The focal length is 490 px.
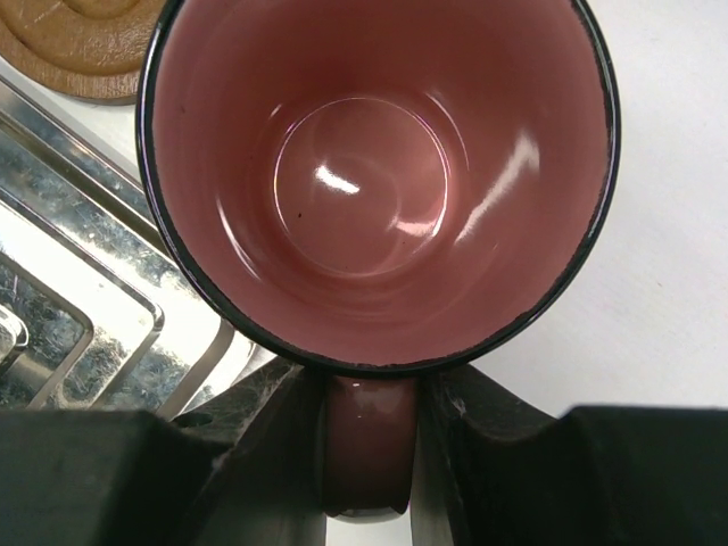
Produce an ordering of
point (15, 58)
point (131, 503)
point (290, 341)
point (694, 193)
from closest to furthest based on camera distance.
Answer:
1. point (131, 503)
2. point (290, 341)
3. point (15, 58)
4. point (694, 193)

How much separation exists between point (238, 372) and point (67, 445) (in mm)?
198

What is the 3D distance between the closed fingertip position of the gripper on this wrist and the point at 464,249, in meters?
0.042

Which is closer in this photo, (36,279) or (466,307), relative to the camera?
(466,307)

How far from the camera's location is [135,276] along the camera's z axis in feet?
0.745

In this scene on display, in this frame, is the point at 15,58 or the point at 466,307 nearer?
the point at 466,307

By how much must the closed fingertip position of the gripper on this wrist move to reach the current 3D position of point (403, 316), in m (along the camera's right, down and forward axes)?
(0.007, -0.007, -0.036)

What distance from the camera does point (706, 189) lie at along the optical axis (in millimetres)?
238

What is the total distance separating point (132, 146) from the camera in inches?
8.79

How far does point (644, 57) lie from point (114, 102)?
249 mm

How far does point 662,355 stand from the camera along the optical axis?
0.243 metres

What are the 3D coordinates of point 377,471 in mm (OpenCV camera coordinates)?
(3, 41, 101)

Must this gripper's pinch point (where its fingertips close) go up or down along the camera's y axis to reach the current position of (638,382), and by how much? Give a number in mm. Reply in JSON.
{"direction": "down", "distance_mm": 38}

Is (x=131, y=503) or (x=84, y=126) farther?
(x=84, y=126)

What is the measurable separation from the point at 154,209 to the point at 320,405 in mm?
50

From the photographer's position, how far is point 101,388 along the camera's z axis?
230 mm

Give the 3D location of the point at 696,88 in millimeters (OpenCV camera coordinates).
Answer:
(164, -91, 234)

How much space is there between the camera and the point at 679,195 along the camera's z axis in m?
0.237

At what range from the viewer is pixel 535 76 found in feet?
0.329

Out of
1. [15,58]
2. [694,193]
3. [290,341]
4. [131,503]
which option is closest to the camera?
[131,503]

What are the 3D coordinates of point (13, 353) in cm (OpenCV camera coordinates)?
(-16.0, 3.7, 22.7)

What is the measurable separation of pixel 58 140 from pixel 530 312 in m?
0.220

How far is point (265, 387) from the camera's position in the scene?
9.4 cm

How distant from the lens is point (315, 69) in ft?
0.389

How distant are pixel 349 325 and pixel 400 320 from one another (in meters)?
0.012

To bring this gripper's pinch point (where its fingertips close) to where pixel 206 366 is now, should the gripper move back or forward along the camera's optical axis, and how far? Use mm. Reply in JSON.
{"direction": "forward", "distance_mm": 76}

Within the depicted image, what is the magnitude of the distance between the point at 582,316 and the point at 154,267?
8.13 inches
